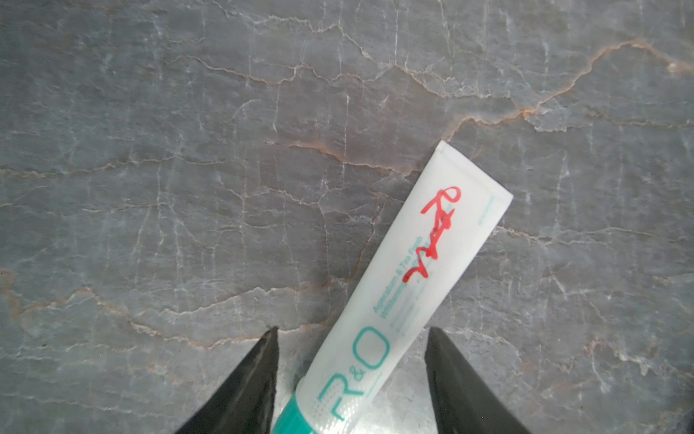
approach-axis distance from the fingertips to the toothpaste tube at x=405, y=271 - 3 centimetres
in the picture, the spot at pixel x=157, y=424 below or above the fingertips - below
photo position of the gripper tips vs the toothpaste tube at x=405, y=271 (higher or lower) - lower
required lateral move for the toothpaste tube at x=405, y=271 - right
